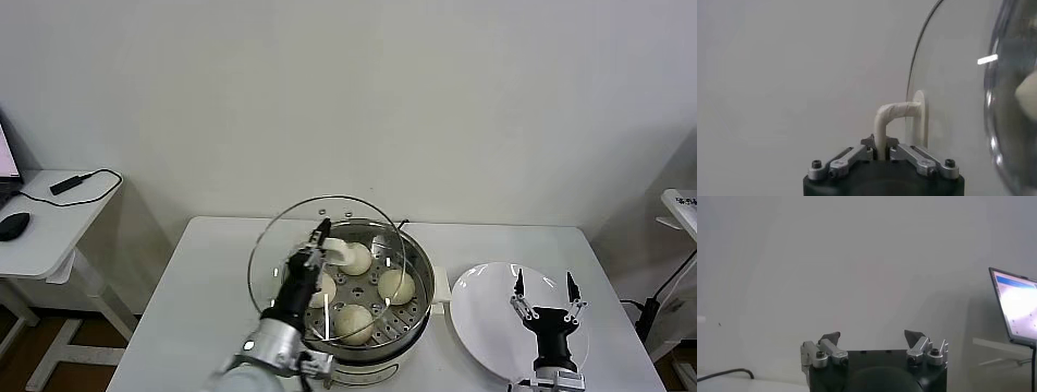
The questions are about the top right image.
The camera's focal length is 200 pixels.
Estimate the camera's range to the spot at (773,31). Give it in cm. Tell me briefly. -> The distance from the camera to the spot at (773,31) is 56.5 centimeters.
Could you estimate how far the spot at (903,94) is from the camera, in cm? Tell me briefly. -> The spot at (903,94) appears at a camera distance of 54.2 centimeters.
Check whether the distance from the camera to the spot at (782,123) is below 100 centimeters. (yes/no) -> Yes
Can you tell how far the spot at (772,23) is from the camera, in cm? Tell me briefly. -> The spot at (772,23) is at a depth of 56.5 centimeters.
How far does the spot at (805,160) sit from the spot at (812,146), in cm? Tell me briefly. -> From the spot at (812,146) to the spot at (805,160) it is 4.4 centimeters.
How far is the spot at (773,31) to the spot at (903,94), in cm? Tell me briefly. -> The straight-line distance between the spot at (773,31) and the spot at (903,94) is 40.2 centimeters.
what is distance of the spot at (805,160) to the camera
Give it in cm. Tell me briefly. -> Looking through the camera, the spot at (805,160) is about 55.4 centimeters away.
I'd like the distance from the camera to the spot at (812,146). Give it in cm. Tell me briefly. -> The spot at (812,146) has a depth from the camera of 55.8 centimeters.
